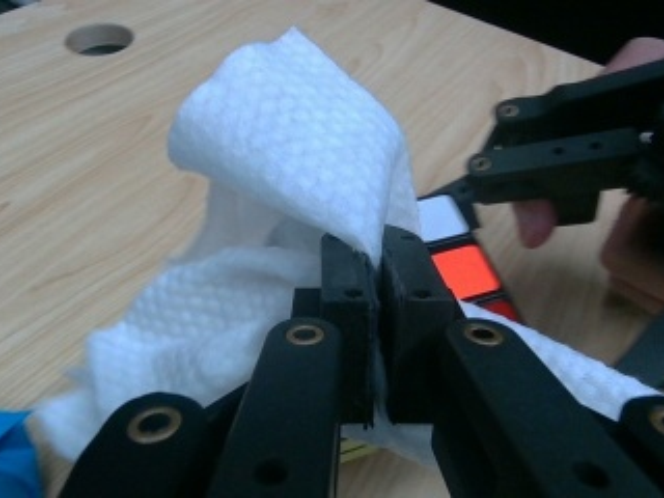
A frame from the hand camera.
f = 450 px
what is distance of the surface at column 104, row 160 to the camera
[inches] Estimated at 10.1 inches.
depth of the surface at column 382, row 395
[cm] Looks like 8.4 centimetres.
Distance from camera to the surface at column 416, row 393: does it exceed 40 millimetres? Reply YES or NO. YES.
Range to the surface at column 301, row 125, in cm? I'd say 10.2 centimetres.
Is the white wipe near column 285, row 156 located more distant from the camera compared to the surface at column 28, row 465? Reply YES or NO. NO.
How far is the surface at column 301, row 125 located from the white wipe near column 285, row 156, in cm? Close to 0.9 centimetres.
